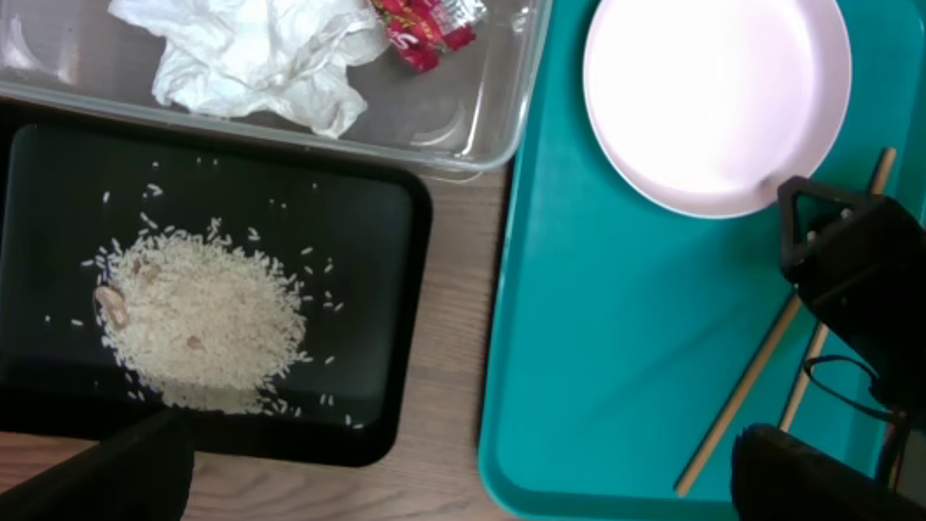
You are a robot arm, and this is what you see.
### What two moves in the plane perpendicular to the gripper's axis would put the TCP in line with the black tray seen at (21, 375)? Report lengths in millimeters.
left by 284 millimeters, down by 161 millimeters

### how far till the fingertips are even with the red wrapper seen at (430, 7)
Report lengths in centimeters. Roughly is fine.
30 centimeters

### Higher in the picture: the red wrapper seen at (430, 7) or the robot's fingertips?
the red wrapper seen at (430, 7)

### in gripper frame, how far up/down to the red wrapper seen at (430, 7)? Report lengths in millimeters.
up by 50 millimeters

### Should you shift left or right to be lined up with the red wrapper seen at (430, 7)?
left

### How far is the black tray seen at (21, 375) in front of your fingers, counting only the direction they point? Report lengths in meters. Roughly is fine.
0.21 meters

